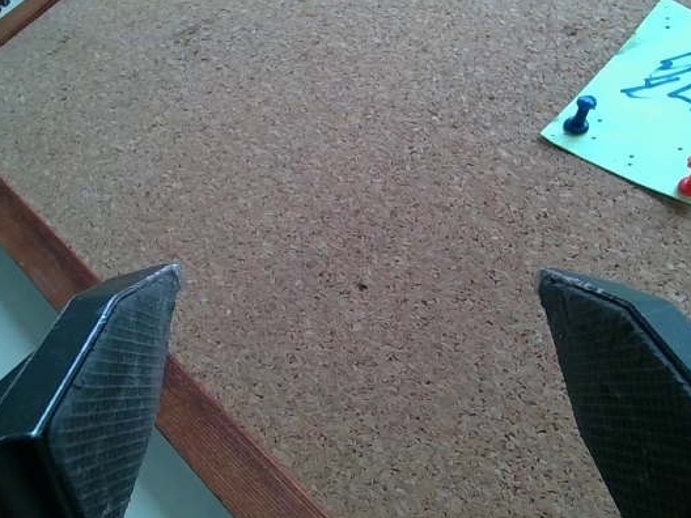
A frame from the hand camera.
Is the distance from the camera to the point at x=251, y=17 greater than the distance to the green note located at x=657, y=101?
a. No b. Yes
b
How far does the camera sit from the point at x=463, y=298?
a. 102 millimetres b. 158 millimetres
b
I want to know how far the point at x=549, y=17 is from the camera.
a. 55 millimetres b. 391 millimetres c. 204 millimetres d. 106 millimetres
c
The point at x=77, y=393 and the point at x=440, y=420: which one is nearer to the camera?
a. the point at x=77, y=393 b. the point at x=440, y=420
a
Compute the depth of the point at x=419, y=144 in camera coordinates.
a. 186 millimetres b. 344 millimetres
a
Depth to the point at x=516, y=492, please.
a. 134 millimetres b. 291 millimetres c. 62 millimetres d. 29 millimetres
a
